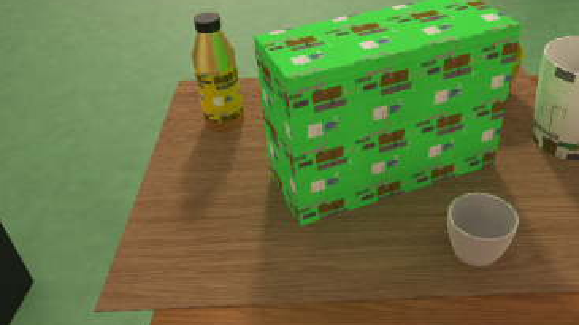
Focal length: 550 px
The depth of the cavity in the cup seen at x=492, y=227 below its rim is 0.04 m.
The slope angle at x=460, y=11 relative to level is 0 degrees.
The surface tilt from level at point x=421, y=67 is 90 degrees.
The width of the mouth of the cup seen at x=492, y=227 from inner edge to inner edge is 0.06 m.
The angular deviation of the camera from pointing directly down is 52 degrees.
